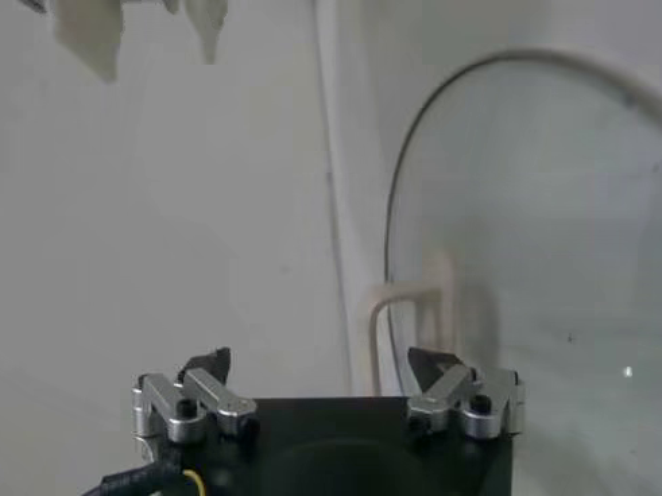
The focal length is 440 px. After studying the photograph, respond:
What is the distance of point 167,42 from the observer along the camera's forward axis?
489 millimetres

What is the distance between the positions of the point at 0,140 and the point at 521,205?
526 millimetres

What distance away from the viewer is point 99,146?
48.2 centimetres

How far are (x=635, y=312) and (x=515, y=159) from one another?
79 millimetres

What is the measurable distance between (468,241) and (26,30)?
1.679 ft

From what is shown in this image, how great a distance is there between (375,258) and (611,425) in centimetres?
25.5

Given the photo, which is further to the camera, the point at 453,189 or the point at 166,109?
the point at 166,109

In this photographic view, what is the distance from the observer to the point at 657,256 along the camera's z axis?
0.144 meters

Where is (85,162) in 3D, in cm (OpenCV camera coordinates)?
(-27.8, -9.7, 48.0)

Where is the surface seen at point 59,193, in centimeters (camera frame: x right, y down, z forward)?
(-30.7, -6.2, 47.6)

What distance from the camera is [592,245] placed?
0.167 m

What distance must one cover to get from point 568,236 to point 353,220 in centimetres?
29.7

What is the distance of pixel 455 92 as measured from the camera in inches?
9.52

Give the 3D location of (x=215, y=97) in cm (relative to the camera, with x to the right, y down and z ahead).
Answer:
(-13.5, -17.4, 50.6)

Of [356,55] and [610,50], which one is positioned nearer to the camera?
[610,50]

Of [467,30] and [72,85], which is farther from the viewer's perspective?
[72,85]

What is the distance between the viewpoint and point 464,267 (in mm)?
254

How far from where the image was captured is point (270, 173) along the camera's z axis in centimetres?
52.8

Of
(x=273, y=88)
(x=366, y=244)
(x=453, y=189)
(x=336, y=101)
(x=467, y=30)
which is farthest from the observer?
(x=273, y=88)

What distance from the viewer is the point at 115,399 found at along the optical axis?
0.509m

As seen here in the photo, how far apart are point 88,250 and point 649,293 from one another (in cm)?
51.1

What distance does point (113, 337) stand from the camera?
19.80 inches

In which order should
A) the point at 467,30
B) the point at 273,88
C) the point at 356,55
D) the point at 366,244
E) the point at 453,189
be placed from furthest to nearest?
1. the point at 273,88
2. the point at 366,244
3. the point at 356,55
4. the point at 453,189
5. the point at 467,30
